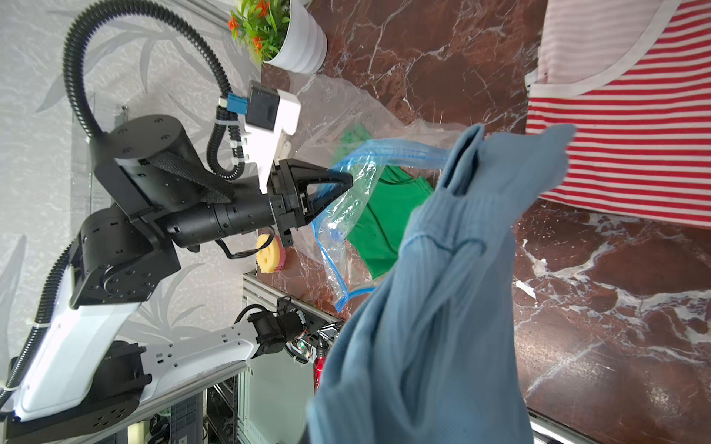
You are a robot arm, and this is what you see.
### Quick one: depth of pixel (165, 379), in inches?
14.9 in

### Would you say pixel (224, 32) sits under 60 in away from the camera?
yes

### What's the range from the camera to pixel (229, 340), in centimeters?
47.7 cm

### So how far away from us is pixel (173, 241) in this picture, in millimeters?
261 mm

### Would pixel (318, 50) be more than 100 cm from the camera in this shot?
no

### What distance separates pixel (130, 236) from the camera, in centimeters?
23.4 cm

